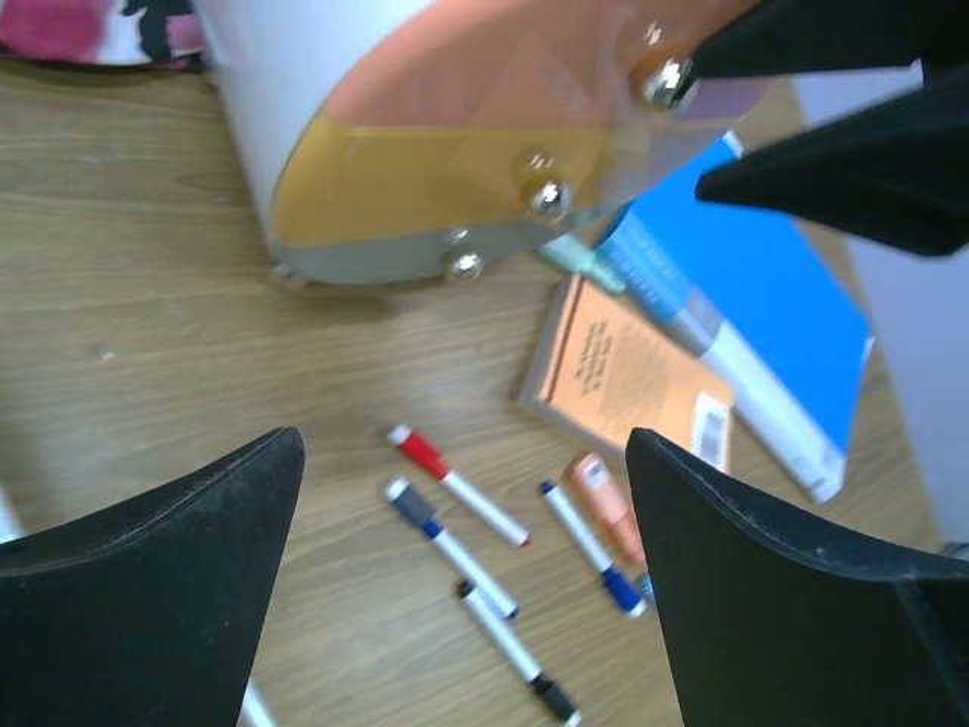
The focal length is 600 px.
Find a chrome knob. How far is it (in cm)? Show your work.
Pixel: (671, 87)
Edges: (641, 96), (694, 77)
Span in the image = sqrt((694 - 641)^2 + (96 - 77)^2) = 56 px
Actual span: about 2.0 cm
Depth = focal length * actual span / span in the image = 600 * 2.0 / 56 = 21.4 cm
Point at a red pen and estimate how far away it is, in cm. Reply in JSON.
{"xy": [412, 443], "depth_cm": 34.1}
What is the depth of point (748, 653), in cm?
8.2
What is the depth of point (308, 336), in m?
0.34
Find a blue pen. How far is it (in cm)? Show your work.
Pixel: (621, 589)
Edges: (542, 483), (640, 615)
Span in the image = sqrt((640 - 542)^2 + (615 - 483)^2) = 164 px
Actual span: about 11.2 cm
Depth = focal length * actual span / span in the image = 600 * 11.2 / 164 = 41.0 cm
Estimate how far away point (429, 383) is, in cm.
36.9
